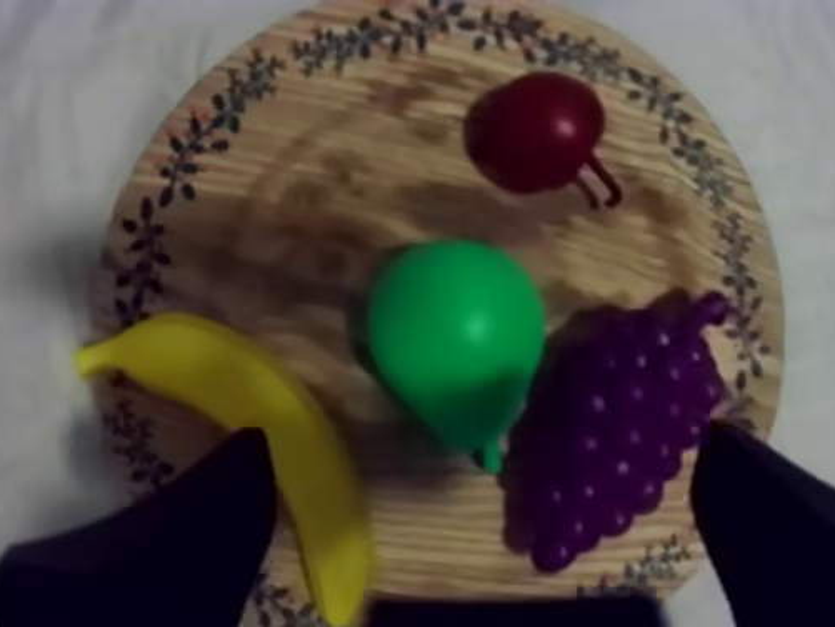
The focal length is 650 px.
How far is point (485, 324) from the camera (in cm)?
22.6
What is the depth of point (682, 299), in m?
0.301
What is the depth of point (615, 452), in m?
0.246
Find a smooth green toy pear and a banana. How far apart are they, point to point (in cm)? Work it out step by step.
Smooth green toy pear: at (455, 305), depth ≈ 22.5 cm
Banana: at (192, 361), depth ≈ 22.9 cm
Difference across the image ≈ 10.3 cm
Depth difference = 22.9 − 22.5 = 0.4 cm
Distance = √(difference across the image² + depth difference²) = √(10.3² + 0.4²) = 10.3 cm
